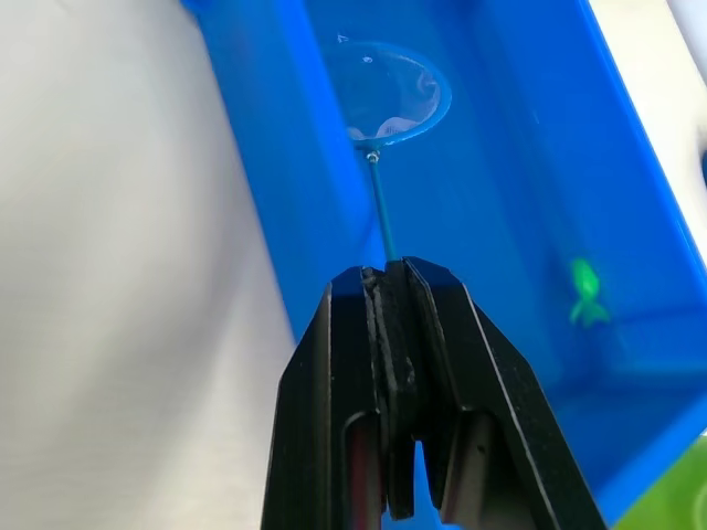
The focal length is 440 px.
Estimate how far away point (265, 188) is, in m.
0.19
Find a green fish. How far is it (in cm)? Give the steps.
Location: (586, 278)
Endpoints: (575, 259), (591, 323)
Apparent size = √((591 - 575)² + (323 - 259)²) = 66 px
True size ≈ 4.0 cm
Distance = focal length × true size / apparent size = 440 × 4.0 / 66 = 26.7 cm
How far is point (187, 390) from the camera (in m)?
0.17
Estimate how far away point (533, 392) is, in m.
0.06
